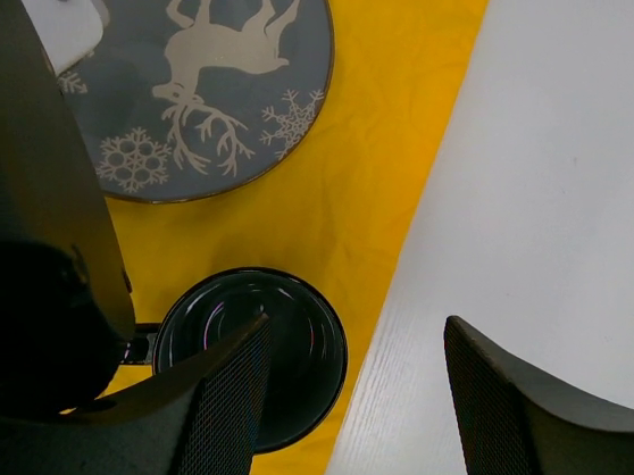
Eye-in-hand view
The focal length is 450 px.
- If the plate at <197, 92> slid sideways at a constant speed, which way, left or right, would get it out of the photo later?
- Right.
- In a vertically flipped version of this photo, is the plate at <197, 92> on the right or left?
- Left.
